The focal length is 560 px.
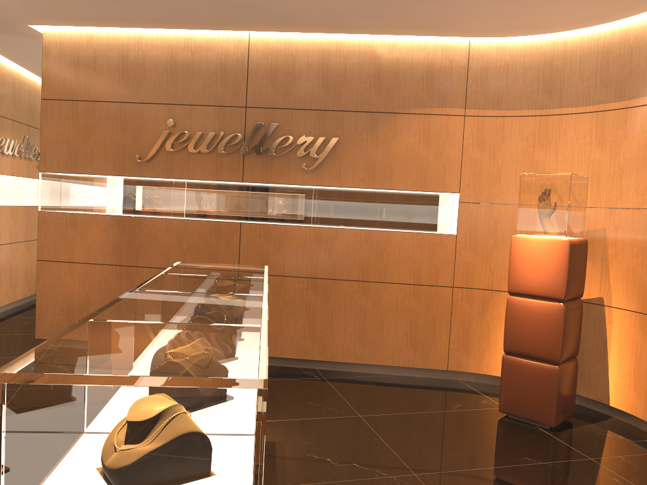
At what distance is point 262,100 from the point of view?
18.2ft

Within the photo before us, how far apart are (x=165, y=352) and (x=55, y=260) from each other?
16.3ft

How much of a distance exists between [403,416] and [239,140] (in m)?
3.01

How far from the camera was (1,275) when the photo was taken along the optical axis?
7428 mm

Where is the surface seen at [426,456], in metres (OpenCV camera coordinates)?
(0.69, 1.44, 3.77)

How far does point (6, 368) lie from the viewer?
1254mm

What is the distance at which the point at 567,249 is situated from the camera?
4245 millimetres

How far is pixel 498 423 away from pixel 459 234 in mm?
1822

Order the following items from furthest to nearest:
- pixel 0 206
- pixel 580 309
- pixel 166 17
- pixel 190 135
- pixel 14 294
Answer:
pixel 14 294 → pixel 0 206 → pixel 190 135 → pixel 166 17 → pixel 580 309

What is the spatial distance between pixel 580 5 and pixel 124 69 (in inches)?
166

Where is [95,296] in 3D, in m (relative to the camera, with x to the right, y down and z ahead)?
(-2.36, 0.56, 5.82)

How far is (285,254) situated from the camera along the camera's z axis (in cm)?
562

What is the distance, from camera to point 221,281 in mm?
2874

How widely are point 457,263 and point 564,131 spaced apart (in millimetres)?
1539

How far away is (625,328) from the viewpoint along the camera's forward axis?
15.1 feet

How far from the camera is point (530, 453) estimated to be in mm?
3911

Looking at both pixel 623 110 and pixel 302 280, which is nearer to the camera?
pixel 623 110

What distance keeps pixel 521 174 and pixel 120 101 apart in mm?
3938

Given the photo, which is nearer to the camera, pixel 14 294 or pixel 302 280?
pixel 302 280

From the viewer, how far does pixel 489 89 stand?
535cm

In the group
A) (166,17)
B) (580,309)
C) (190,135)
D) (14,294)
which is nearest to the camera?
(580,309)

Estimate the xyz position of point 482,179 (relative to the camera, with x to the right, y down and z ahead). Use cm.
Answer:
(153, -61, 540)

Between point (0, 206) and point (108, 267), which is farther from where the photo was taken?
point (0, 206)
